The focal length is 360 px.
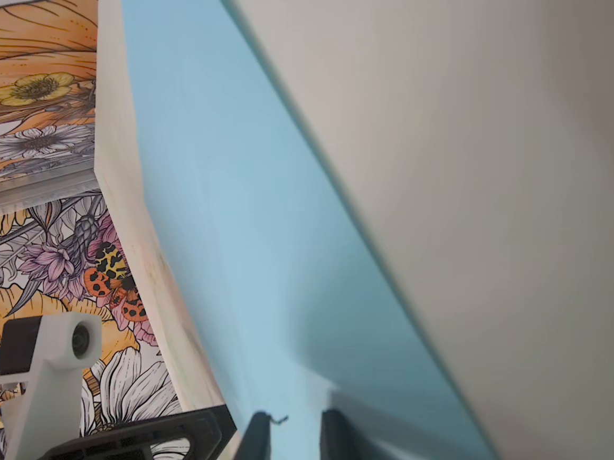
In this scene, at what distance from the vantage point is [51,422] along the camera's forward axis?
215 mm

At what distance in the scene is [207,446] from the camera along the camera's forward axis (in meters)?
0.205

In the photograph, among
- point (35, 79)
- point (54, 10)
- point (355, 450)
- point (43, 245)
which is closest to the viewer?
point (355, 450)

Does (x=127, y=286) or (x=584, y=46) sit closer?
(x=584, y=46)

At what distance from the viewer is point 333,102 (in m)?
0.061

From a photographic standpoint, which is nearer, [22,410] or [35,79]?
[22,410]

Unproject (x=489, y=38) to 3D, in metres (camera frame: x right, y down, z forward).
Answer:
(0.022, -0.022, 0.043)

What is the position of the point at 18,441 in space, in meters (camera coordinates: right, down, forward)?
(-0.164, 0.112, 0.199)

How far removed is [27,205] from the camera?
0.567 m

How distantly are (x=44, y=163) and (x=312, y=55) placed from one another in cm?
60.4

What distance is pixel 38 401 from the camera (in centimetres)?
21.0

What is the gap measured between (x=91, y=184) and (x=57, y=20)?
1.518 feet

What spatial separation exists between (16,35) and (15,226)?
49.4cm

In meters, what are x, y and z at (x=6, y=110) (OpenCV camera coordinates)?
(-0.259, -0.096, 0.294)

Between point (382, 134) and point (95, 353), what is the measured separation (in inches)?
10.59

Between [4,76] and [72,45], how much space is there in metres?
0.054

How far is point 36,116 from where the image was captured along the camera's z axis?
1.093 ft

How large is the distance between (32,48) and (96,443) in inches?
9.04

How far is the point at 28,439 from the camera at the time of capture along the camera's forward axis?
202mm

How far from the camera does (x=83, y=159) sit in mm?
564

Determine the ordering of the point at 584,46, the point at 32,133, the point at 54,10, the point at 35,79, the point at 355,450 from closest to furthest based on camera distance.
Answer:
the point at 584,46, the point at 355,450, the point at 54,10, the point at 35,79, the point at 32,133

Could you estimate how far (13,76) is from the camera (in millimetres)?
246
